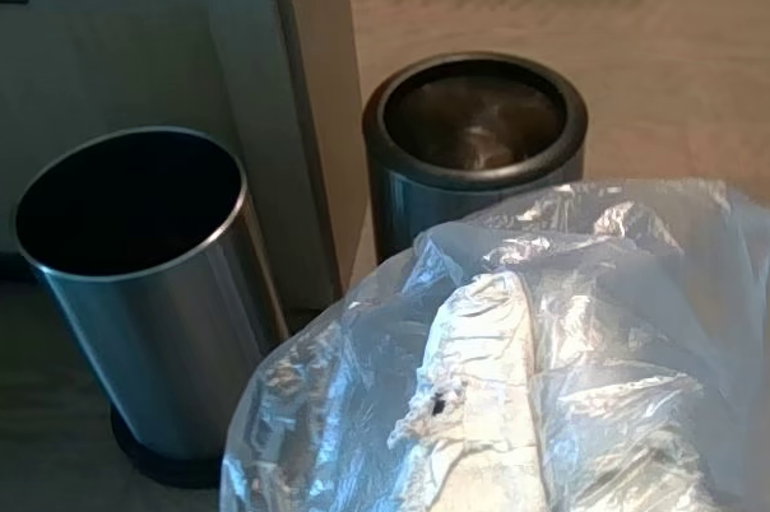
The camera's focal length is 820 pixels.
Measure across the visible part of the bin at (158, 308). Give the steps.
Physical size ≈ 18.1 cm
Endpoints: (80, 348), (264, 255)
Size in the image = √((264 - 80)² + (348 - 255)²) = 206 px
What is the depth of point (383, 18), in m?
1.453
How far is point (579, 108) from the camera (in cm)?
76.1
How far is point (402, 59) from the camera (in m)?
1.366
